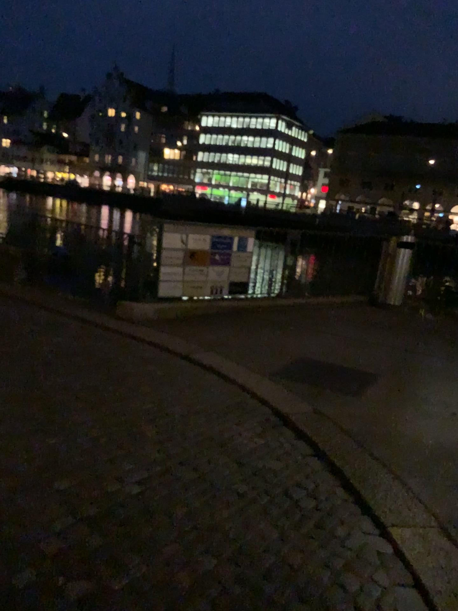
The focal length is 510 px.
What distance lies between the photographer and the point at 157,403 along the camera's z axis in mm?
3693

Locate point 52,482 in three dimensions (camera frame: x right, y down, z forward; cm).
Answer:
(-84, 88, 246)

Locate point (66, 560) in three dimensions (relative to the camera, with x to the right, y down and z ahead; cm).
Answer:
(-61, 100, 195)

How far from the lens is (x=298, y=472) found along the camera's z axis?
2.91 meters

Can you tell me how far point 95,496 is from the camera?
94.2 inches

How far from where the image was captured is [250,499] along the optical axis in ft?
8.38

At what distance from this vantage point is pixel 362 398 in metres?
4.16

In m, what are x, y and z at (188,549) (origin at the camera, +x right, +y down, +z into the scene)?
(-0.16, 1.03, 2.10)

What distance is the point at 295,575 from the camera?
6.64 ft

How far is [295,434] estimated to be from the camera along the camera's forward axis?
345 centimetres

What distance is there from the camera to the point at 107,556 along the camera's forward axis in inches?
79.0

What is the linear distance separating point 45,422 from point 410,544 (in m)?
2.12

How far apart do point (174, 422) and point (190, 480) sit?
29.7 inches

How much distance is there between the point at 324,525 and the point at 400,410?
1.79 m

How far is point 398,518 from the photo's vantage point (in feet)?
8.27
